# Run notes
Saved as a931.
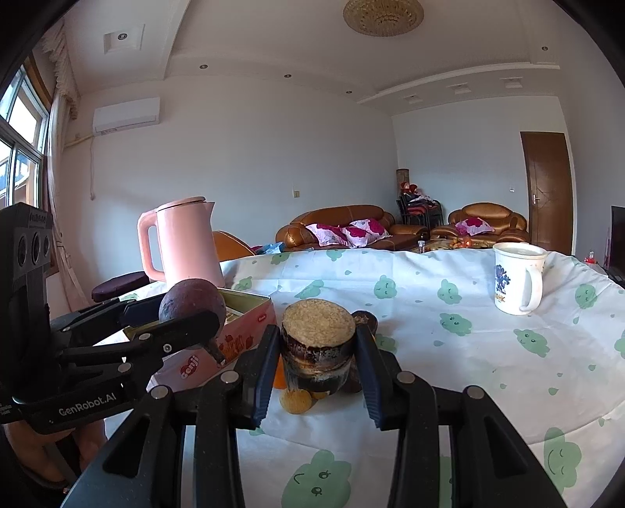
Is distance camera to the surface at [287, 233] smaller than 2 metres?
nope
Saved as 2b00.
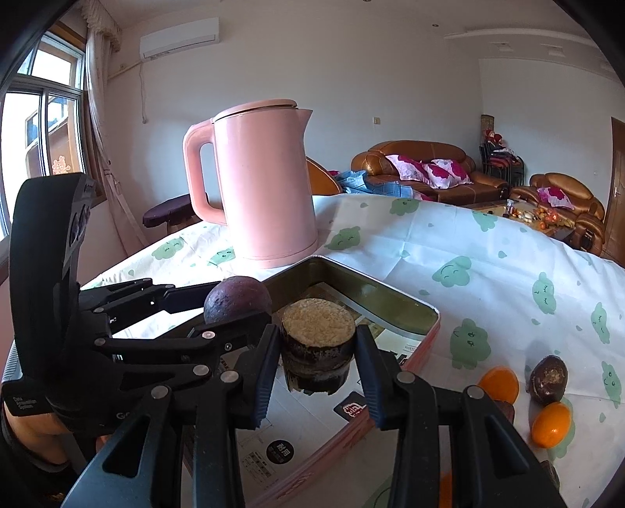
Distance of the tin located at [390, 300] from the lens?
0.20 metres
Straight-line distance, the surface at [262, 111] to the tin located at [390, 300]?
0.26 metres
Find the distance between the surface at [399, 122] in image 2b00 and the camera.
2.50 metres
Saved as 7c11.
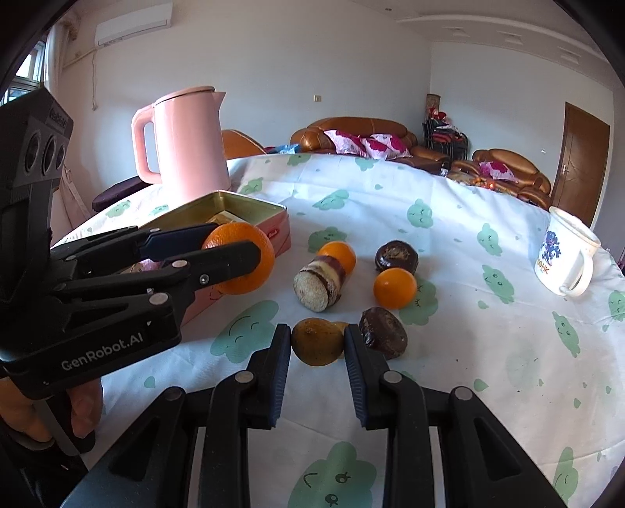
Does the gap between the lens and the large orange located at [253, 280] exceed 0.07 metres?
yep
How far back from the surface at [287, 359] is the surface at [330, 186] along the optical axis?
0.30 metres
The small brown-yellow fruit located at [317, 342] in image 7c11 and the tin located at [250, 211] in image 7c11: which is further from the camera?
the tin
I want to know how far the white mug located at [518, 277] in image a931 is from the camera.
0.25 metres
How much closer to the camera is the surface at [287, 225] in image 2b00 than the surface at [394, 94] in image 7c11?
2.57 metres
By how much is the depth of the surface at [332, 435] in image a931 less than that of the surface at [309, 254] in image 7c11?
0.11 metres
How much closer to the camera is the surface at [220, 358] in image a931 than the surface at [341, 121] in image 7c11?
2.36 metres
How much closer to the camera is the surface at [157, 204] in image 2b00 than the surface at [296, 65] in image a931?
0.33 metres
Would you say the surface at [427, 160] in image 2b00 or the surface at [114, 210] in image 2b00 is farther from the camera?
the surface at [427, 160] in image 2b00
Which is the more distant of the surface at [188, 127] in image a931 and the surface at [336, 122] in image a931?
the surface at [336, 122] in image a931
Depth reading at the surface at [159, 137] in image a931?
1.91 metres
